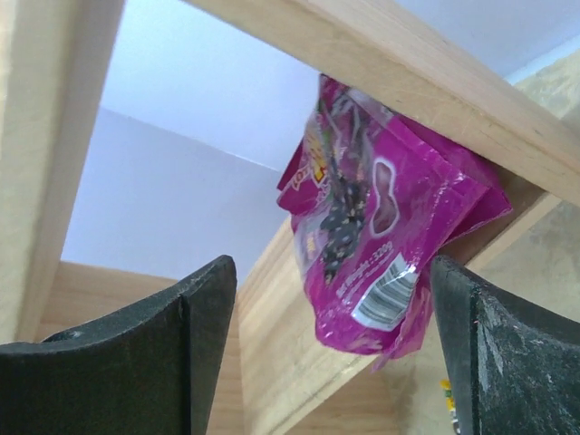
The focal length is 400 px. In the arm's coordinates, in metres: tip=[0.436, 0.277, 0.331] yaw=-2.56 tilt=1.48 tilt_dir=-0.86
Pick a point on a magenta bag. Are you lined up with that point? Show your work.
Magenta bag: at (390, 190)
Spot straight below the gripper: (397, 282)
Error right in the image ≈ 0.005 m
Error up in the image ≈ 0.042 m
Image right, in the arm's axes = (cos(yaw), sin(yaw)) = (cos(-2.56), sin(-2.56)) = (-0.836, -0.549)
Image up, in the arm's axes = (-sin(yaw), cos(yaw)) = (0.549, -0.836)
Move = error right × image right + error up × image up = 0.005 × (-0.836, -0.549) + 0.042 × (0.549, -0.836) = (0.019, -0.038) m
New position = tip + move = (0.436, 0.277) + (0.019, -0.038) = (0.455, 0.239) m
Distance to move = √(0.019² + (-0.038)²) = 0.042 m
Lined up (within 0.02 m)? 0.042 ≥ 0.02, so no
